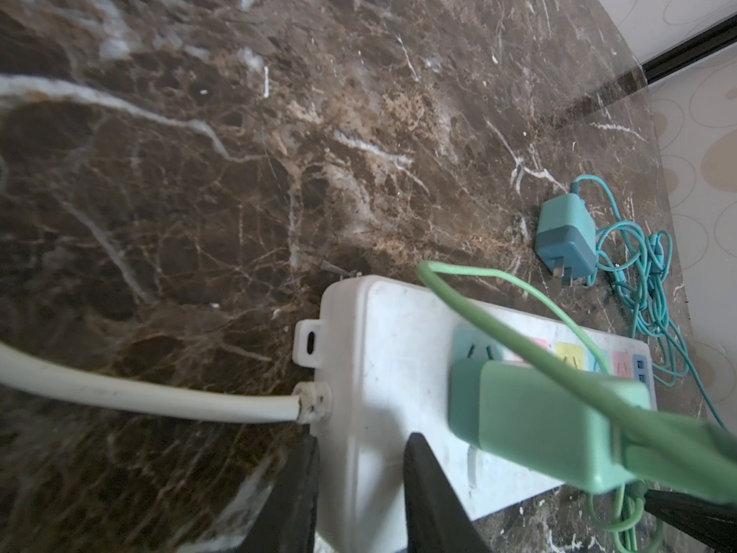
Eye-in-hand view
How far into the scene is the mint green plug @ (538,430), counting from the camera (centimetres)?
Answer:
about 8.6 cm
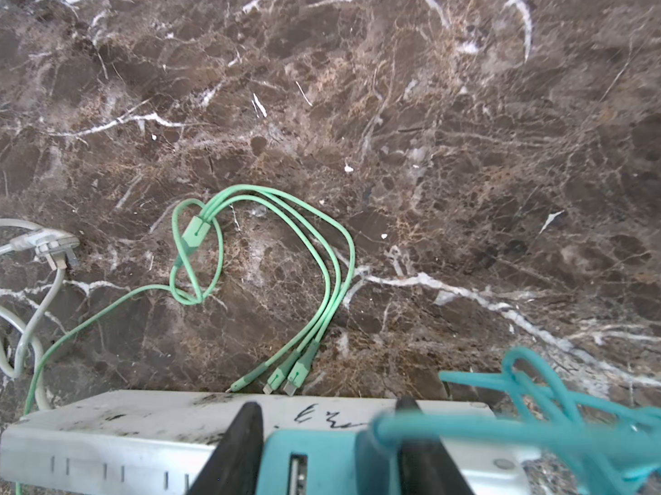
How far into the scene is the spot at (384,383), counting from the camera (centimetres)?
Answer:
about 20.4 cm
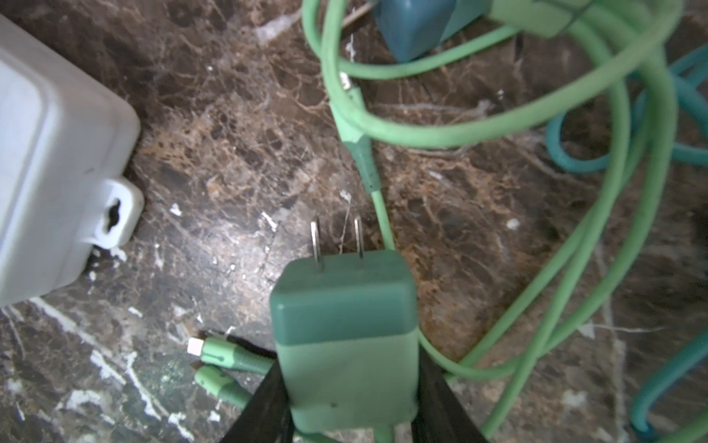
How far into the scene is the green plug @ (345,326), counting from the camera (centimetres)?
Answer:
about 6.8 cm
